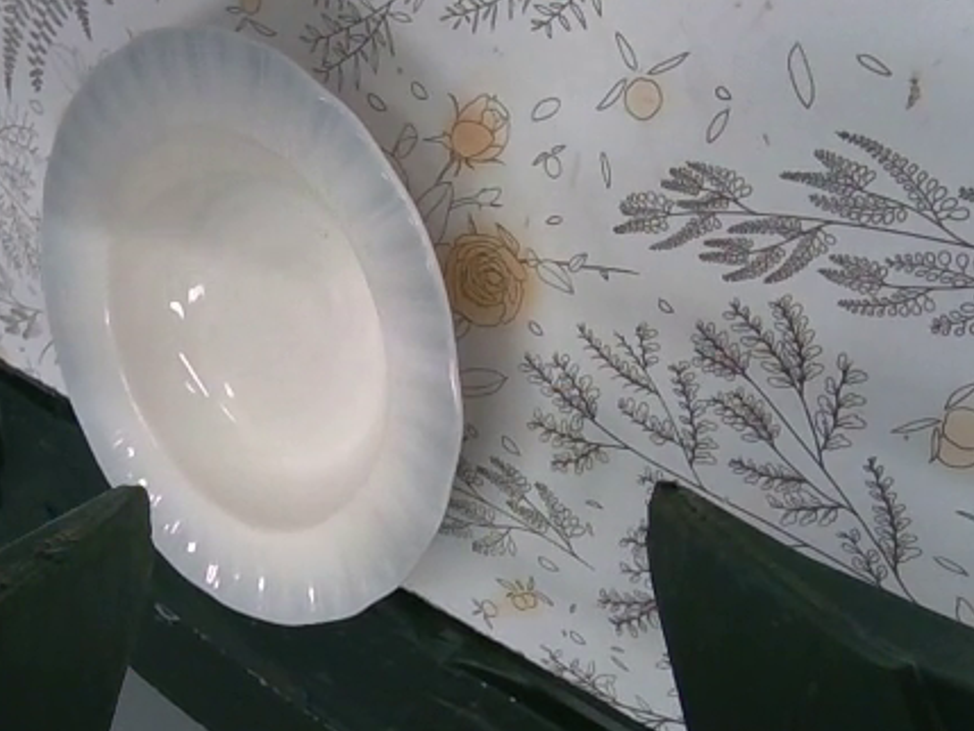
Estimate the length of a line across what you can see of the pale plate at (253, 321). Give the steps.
Physical span ≈ 17.4 cm
Edges: (170, 30), (331, 619)
Span in the image = √((331 - 170)² + (619 - 30)²) = 611 px
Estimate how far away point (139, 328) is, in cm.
31.4
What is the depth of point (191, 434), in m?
0.32
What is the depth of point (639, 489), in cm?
23.4
